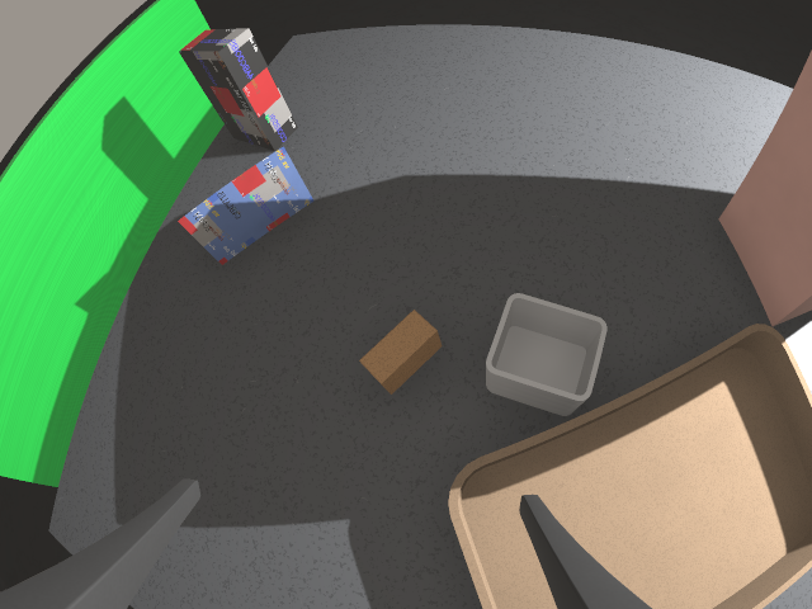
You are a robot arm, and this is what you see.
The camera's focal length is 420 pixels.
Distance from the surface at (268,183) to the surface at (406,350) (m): 0.199
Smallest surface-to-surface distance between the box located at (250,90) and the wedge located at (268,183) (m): 0.046
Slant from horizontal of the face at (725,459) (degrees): 0
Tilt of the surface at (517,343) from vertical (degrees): 90
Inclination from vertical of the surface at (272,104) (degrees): 0
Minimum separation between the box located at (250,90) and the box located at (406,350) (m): 0.282
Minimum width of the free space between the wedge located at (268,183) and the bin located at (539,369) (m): 0.223
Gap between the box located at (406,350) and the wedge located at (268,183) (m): 0.175
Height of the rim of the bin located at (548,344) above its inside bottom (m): 0.048
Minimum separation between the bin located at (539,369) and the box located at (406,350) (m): 0.040
